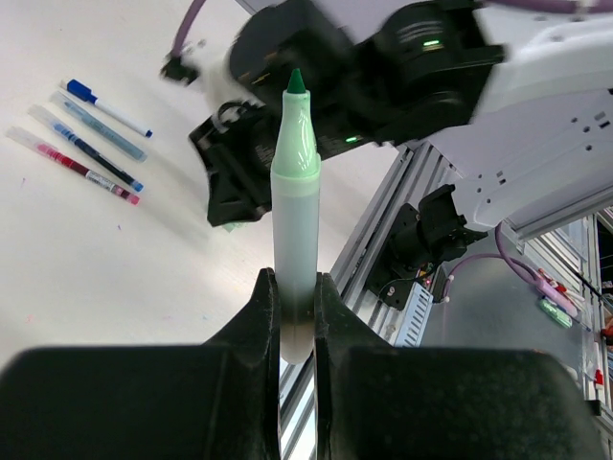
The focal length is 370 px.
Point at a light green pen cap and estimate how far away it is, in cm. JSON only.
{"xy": [297, 160], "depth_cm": 10.2}
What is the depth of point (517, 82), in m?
0.248
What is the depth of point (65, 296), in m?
0.348
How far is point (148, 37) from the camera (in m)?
0.533
